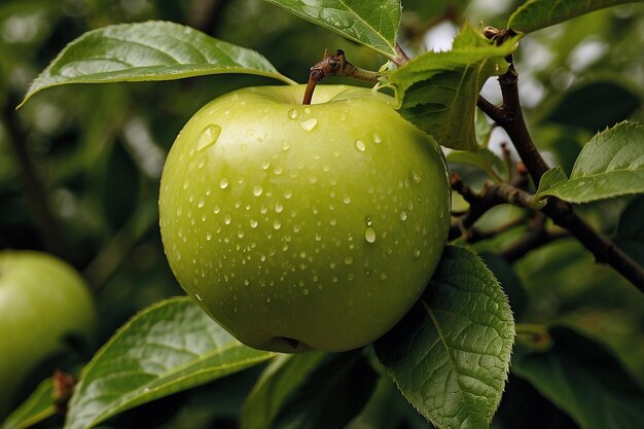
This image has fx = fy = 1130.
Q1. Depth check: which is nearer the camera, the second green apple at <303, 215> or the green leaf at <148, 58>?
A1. When the second green apple at <303, 215> and the green leaf at <148, 58> are compared by distance to the camera, the closer is the second green apple.

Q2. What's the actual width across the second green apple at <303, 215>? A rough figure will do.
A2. A grasp on the second green apple at <303, 215> requires a jaw opening of about 7 cm.

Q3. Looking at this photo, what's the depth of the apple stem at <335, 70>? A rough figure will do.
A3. Measured from the camera, the apple stem at <335, 70> is 30 cm away.

